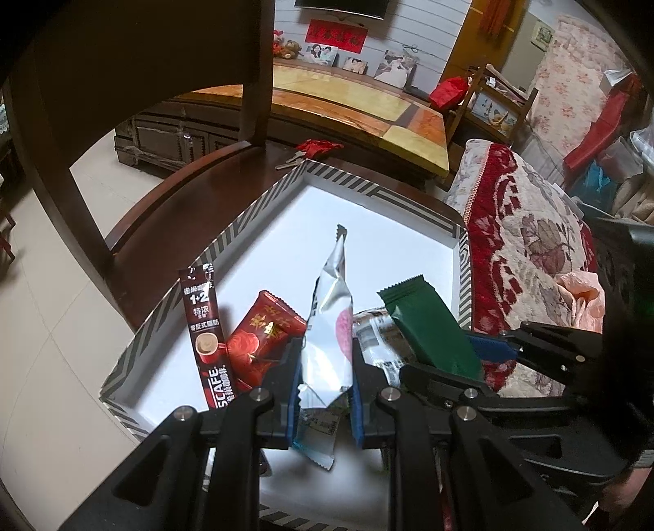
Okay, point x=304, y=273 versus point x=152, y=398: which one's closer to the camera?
point x=152, y=398

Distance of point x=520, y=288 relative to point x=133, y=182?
1399 millimeters

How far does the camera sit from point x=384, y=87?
1186 millimeters

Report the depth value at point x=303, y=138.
536 millimeters

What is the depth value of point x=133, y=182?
852 millimeters

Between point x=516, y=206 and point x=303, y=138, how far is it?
516 millimeters

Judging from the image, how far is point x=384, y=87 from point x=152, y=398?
1745 millimeters

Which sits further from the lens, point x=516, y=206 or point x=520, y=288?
point x=516, y=206

